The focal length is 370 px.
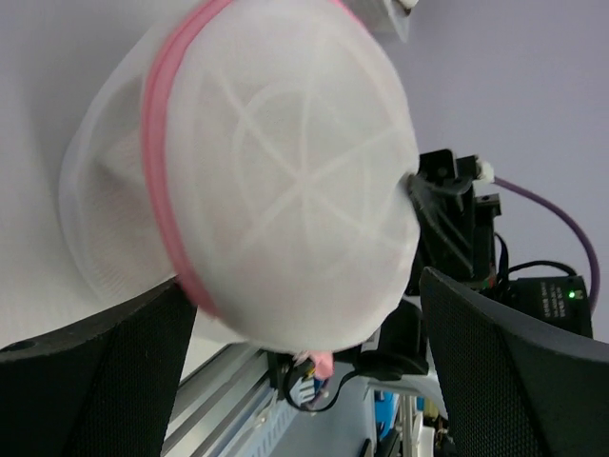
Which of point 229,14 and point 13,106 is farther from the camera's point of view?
point 13,106

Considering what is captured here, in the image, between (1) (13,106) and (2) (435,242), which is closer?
(1) (13,106)

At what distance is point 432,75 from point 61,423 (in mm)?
691

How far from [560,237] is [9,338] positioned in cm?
71.2

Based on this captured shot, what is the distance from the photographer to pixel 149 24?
0.785 feet

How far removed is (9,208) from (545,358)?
0.679ft

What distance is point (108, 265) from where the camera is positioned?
0.704ft

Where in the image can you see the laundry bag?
(285,190)

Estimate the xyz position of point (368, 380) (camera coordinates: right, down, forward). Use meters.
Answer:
(0.124, 0.317, 0.786)

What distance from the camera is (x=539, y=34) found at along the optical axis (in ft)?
1.870

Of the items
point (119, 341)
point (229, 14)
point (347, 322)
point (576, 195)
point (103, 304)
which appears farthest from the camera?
point (576, 195)

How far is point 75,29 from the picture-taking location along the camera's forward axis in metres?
0.194

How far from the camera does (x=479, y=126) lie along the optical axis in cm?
62.6

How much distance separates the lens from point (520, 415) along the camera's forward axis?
7.6cm

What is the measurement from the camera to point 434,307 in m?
0.130

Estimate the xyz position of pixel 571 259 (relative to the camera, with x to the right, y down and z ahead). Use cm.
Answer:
(43.5, 4.8, 61.4)

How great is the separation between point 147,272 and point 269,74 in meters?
0.160

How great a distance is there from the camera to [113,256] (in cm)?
21.7
